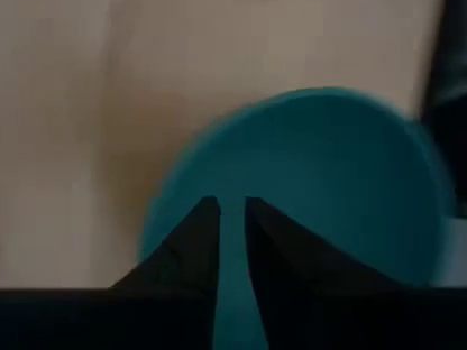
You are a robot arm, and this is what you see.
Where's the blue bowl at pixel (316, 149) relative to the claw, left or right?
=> Right
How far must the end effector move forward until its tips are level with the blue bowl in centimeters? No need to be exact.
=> 8 centimeters
